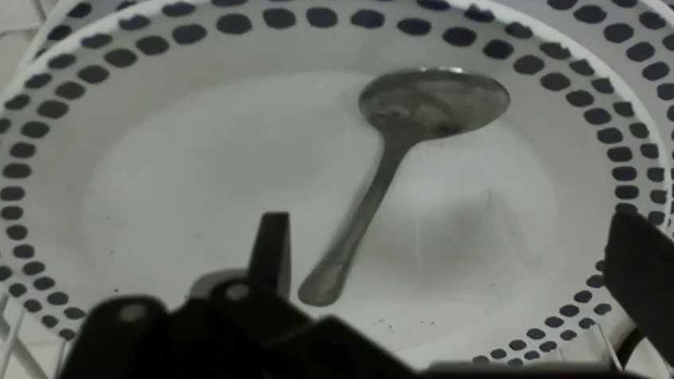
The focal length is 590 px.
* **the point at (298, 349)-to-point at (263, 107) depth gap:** 4 in
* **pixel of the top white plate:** (220, 143)
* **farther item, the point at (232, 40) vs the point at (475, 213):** The point at (475, 213)
